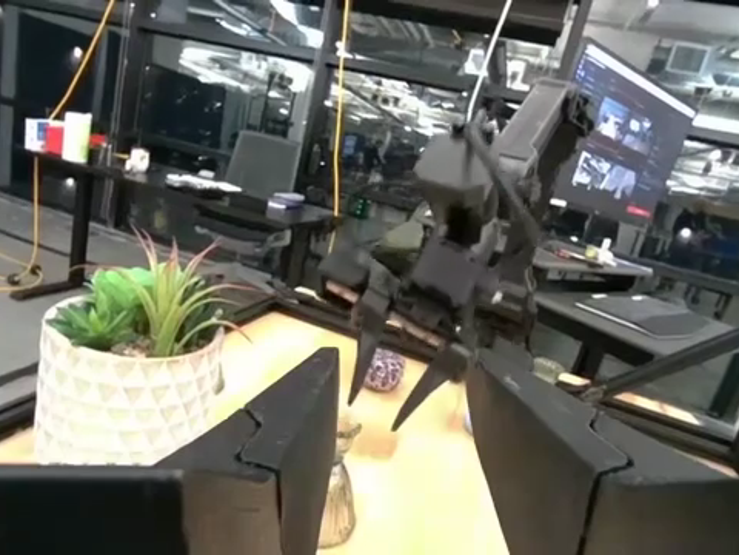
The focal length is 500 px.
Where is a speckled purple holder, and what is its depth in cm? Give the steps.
Position in the image: (387, 369)
Edge pixels: (378, 391), (393, 353)
Size in the image = √((393 - 378)² + (391 - 353)²) = 41 px
True size ≈ 5.3 cm
Distance = focal length · true size / size in the image = 500 · 5.3 / 41 = 64.6 cm
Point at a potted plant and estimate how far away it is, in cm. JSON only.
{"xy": [130, 384], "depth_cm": 34.1}
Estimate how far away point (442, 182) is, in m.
0.345
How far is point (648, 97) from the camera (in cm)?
132.3
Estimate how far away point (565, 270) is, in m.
1.285
